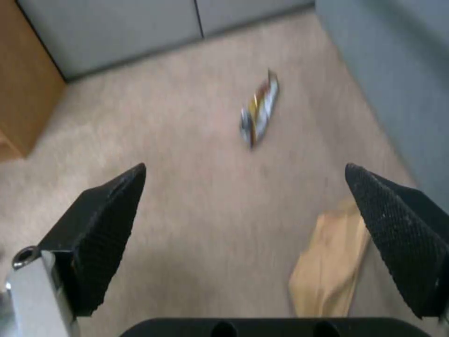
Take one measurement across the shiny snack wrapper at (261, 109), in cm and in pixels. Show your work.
True span ≈ 6.3 cm
Edges: (249, 104), (272, 113)
Span in the image = sqrt((272 - 249)^2 + (113 - 104)^2) = 25 px
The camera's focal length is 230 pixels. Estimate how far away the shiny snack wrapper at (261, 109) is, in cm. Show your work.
Depth = focal length * true span / span in the image = 230 * 6.3 / 25 = 58.0 cm
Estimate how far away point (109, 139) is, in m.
0.65
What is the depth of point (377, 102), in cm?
46.3
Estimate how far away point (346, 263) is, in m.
0.34
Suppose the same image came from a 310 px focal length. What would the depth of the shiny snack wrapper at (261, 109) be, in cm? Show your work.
Depth = focal length * true span / span in the image = 310 * 6.3 / 25 = 78.1 cm
